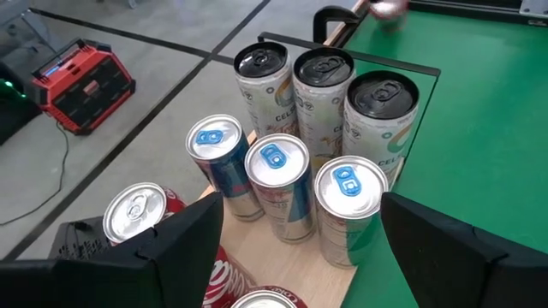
proximity winner the pale wood-grain shelf at [282, 260] vs point [506, 96]: The pale wood-grain shelf at [282, 260].
proximity winner point [34, 91] vs point [410, 98]: Point [410, 98].
proximity winner point [165, 173] vs point [284, 171]: Point [284, 171].
proximity winner point [202, 20] vs point [229, 167]: Point [229, 167].
spatial distance the pale wood-grain shelf at [282, 260] to point [34, 91]: 1.887m.
